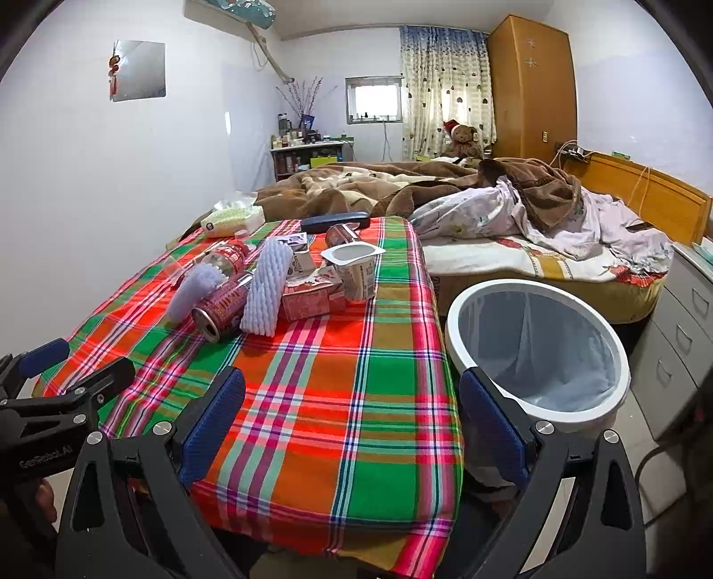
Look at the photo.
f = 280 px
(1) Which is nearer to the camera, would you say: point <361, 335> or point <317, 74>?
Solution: point <361, 335>
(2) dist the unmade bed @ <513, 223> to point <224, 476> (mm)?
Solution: 990
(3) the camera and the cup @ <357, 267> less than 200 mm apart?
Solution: no
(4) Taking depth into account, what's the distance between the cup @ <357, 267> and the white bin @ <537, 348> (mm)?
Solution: 295
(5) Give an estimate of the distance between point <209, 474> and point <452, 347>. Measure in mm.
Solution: 236
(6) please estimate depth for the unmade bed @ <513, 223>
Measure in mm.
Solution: 796
